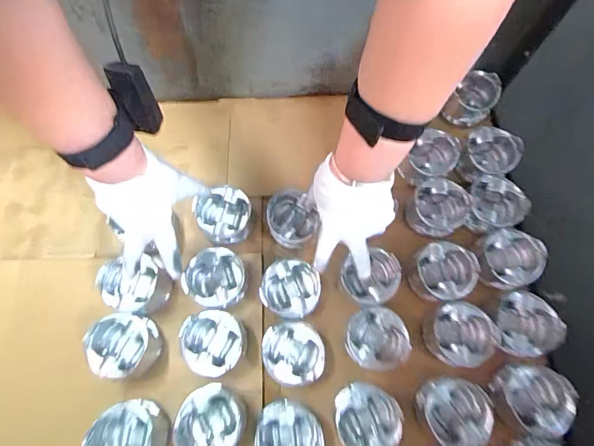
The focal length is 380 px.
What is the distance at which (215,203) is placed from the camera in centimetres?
62.1

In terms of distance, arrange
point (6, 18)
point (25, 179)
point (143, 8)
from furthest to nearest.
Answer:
point (25, 179) > point (143, 8) > point (6, 18)

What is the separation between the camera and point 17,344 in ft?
2.023

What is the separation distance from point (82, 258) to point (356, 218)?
50.2 centimetres

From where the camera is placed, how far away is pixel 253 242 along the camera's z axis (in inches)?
25.13

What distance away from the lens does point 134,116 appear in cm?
36.2

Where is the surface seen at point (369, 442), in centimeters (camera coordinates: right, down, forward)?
(9.7, 29.3, 51.1)

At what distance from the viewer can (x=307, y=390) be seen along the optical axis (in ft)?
1.881

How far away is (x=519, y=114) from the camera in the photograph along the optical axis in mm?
615

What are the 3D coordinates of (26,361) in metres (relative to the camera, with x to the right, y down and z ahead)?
(-0.445, 0.228, 0.628)

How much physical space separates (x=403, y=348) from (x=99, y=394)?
0.576 metres

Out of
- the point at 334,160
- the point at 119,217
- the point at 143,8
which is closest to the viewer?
the point at 334,160

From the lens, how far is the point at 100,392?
2.383 feet

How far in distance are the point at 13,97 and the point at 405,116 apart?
0.885ft

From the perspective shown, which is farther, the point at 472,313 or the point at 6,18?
the point at 472,313

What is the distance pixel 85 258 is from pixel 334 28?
1.865 feet

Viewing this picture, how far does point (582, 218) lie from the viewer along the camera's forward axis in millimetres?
540

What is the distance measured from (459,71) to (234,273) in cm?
43.6

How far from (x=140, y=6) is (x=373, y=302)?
0.528m

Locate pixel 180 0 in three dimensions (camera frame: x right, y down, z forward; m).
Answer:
(-0.160, -0.305, 0.523)

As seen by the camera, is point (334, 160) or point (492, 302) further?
point (492, 302)

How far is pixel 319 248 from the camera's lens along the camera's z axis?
0.466 meters

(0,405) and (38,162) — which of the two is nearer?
(0,405)
